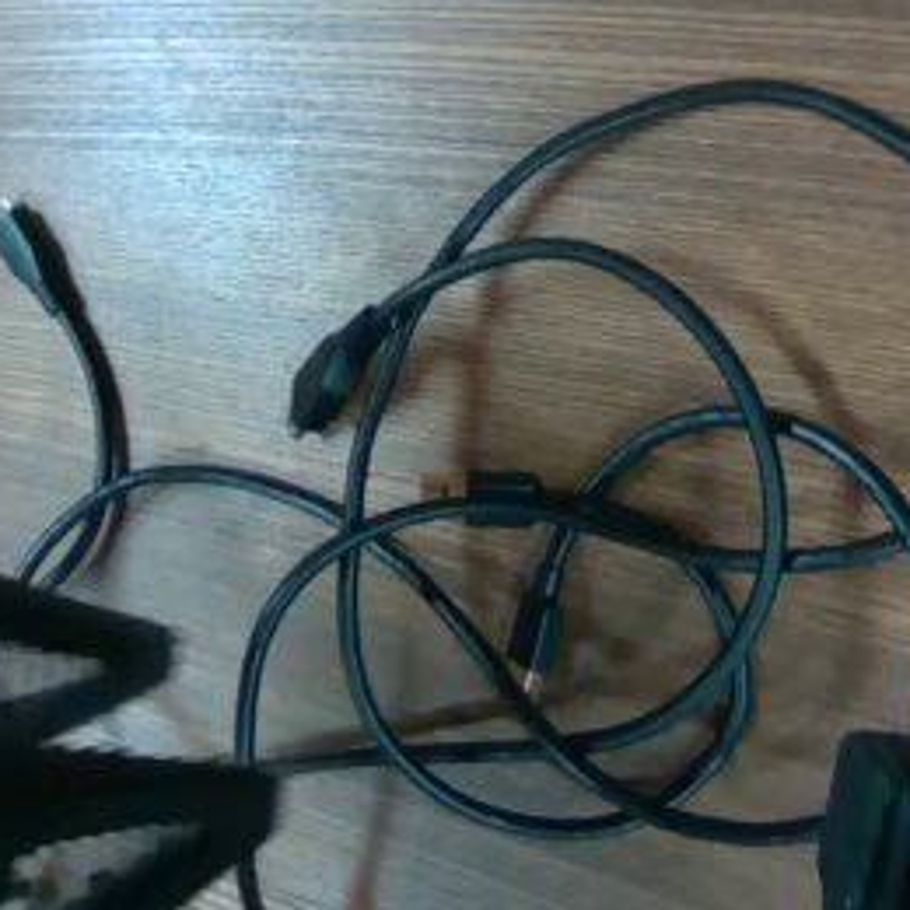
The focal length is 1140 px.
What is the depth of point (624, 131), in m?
0.30
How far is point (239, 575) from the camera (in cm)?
35.6
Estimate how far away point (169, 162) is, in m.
0.36
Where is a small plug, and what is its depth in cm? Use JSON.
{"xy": [327, 376], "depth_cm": 32.5}
